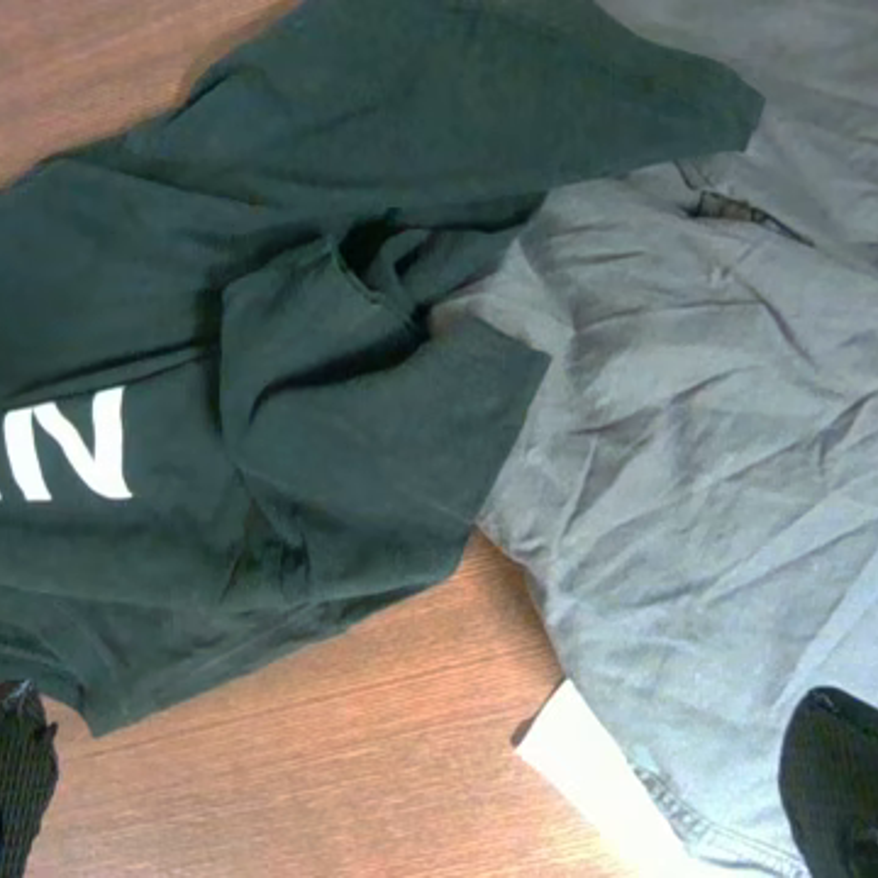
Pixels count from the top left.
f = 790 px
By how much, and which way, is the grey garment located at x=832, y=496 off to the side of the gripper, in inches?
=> 7.7 in to the right.
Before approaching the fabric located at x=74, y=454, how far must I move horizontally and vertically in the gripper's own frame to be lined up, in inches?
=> 7.4 in to the left, 4.5 in down.
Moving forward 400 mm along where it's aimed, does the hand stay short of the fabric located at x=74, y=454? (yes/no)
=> No.
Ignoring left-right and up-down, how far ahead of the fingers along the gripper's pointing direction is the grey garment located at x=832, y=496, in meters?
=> 0.259 m.
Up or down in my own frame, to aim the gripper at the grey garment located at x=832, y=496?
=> Down.
